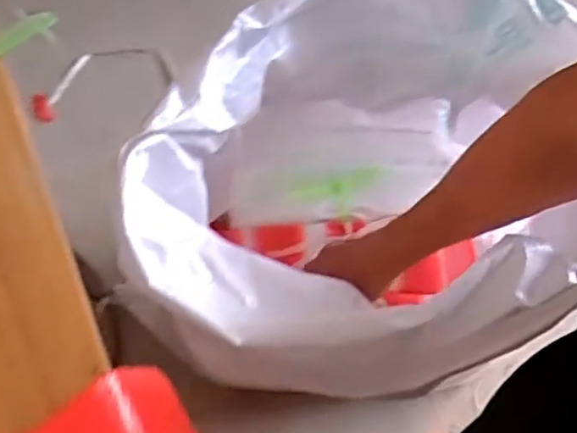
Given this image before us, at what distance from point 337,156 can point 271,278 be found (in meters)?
0.31

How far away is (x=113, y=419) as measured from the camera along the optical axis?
1.018 ft

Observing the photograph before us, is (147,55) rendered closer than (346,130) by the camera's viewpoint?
No

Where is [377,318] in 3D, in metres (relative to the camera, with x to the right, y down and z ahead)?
(0.056, 0.065, 0.428)

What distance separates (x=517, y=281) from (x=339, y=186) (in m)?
0.39

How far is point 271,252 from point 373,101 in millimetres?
217

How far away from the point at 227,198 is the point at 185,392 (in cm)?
23.0

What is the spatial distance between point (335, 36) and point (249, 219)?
0.993 feet

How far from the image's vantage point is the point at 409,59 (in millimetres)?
599

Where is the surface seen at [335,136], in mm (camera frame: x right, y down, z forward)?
(54, -95, 757)

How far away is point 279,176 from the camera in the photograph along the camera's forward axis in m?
0.77

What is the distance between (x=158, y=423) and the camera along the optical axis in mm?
327

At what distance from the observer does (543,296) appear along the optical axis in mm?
442

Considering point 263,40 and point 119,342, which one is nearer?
point 263,40

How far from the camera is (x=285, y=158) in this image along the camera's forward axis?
756mm

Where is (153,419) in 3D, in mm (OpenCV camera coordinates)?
(-69, 103, 326)

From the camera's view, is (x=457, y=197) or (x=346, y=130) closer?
(x=457, y=197)

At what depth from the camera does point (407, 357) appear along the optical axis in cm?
45.4

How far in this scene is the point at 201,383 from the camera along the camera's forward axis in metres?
0.75

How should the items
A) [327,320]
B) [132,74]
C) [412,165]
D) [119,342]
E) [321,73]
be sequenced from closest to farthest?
[327,320] < [321,73] < [119,342] < [412,165] < [132,74]

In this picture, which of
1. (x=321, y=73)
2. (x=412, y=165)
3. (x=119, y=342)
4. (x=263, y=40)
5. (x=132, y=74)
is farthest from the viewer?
(x=132, y=74)

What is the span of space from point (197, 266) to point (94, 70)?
515 mm

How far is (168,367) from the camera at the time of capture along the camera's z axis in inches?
29.70
